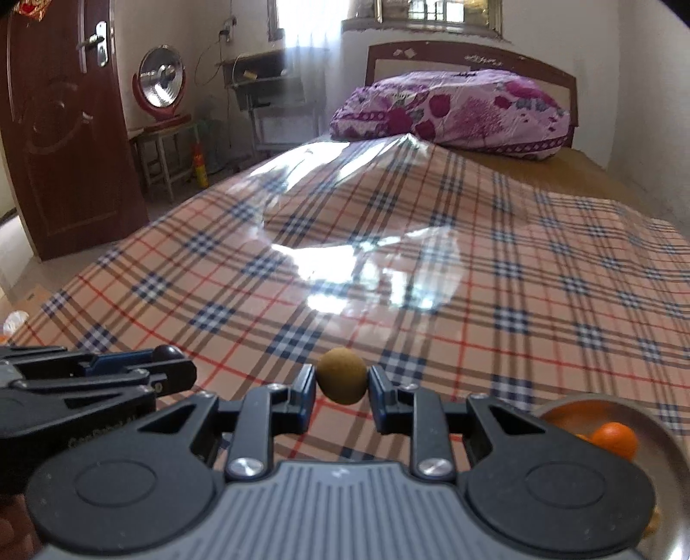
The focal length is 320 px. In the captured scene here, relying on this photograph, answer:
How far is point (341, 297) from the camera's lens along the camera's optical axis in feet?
1.118

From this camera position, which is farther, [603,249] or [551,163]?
[551,163]

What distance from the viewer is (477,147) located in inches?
34.16

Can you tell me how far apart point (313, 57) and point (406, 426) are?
6.420ft

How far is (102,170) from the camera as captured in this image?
0.999m

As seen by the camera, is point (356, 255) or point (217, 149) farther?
point (217, 149)

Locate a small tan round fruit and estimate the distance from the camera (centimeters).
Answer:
(341, 381), 13.0 centimeters

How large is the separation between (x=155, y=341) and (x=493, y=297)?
0.366m

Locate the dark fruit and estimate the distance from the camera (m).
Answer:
[166,353], 0.166 m

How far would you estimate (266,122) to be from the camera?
6.375ft

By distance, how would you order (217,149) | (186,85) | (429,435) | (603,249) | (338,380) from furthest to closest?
(217,149) > (186,85) > (603,249) > (338,380) > (429,435)

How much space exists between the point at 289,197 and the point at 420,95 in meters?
0.692

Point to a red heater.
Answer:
[161, 88]

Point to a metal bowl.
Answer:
(647, 426)

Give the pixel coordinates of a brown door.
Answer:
(56, 129)

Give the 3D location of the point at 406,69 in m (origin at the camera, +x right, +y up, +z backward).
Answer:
(0.345, 1.250, -1.408)

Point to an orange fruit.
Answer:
(614,439)

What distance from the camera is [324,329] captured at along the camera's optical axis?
304 millimetres

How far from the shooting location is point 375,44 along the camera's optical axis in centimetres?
141.8

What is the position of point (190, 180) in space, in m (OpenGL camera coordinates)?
(-0.960, 0.744, -1.772)

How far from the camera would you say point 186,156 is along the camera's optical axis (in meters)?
1.675

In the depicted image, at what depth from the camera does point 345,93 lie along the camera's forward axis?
65.96 inches

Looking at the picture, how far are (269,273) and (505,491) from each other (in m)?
0.361
